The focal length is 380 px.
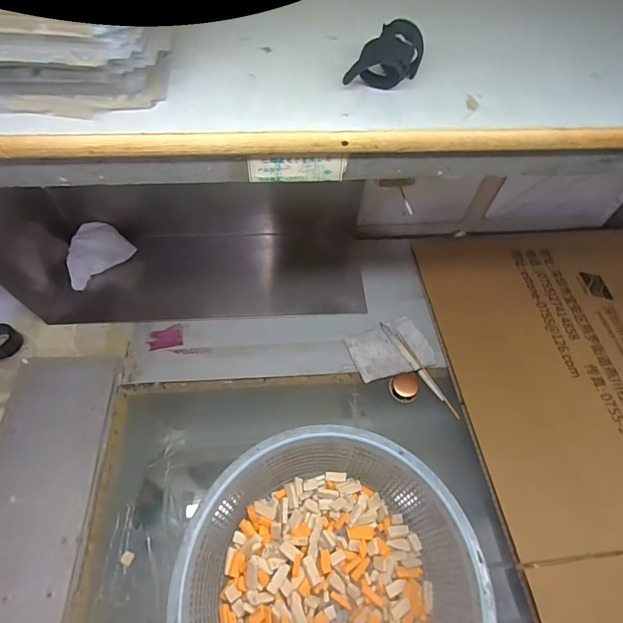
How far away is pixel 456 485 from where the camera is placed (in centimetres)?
44.9

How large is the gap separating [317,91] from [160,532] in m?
0.446

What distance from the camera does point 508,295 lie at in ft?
1.854

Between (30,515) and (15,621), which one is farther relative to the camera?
(30,515)

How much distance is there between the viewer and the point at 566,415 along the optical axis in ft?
1.575

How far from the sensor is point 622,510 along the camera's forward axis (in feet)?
1.384

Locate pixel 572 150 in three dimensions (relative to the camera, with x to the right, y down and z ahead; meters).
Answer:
(0.165, -0.102, 0.240)

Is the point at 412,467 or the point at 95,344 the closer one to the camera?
the point at 412,467

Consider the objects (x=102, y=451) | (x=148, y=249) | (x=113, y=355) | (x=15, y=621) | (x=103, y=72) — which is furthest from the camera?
(x=148, y=249)

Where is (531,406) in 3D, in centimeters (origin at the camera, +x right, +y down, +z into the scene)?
(28.4, 12.2, 49.0)

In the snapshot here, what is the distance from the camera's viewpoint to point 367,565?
0.383 metres

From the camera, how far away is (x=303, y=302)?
582mm

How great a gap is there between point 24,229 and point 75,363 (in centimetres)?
20.5

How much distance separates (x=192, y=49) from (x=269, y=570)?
17.54 inches

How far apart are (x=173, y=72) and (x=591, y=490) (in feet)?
1.888

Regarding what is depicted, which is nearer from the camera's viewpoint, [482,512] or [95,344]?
[482,512]

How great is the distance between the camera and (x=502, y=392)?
1.630 ft

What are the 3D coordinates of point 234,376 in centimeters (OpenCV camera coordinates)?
(-10.3, 8.7, 50.8)

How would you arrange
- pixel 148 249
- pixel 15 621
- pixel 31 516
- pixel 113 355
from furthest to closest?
pixel 148 249, pixel 113 355, pixel 31 516, pixel 15 621

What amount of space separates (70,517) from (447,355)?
48.3 cm

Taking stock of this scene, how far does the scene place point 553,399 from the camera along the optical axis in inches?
19.32

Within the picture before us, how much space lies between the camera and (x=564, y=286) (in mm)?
571

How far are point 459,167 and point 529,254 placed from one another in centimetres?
43.4
